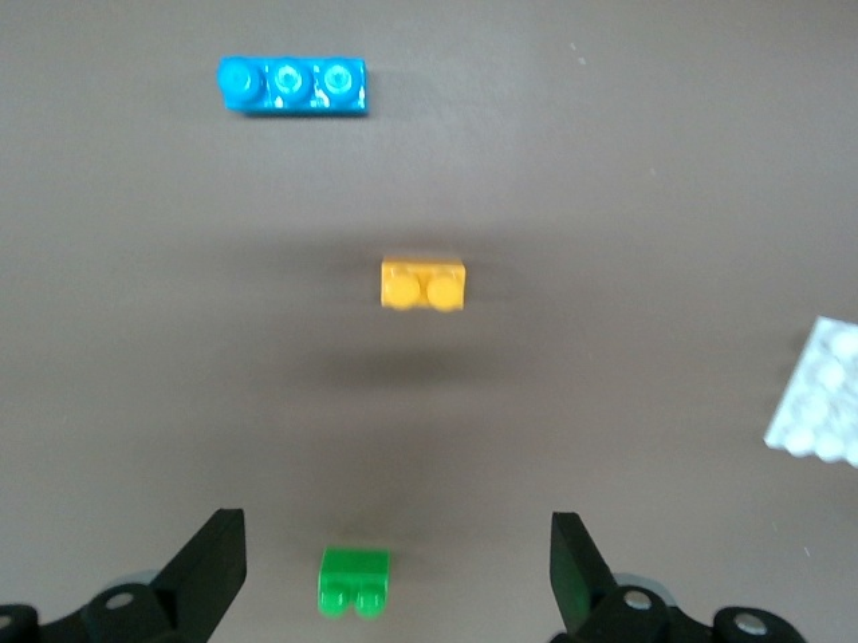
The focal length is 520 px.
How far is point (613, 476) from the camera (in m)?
0.49
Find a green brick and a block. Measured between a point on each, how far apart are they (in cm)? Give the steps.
Green brick: at (353, 575), depth ≈ 46.7 cm
Block: at (258, 86), depth ≈ 33.5 cm
Gap across the image ≈ 38.3 cm
Depth gap = 46.7 - 33.5 = 13.2 cm
Distance = √(gap across the image² + depth gap²) = √(38.3² + 13.2²) = 40.5 cm
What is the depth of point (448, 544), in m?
0.50
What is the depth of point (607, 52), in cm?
38.1
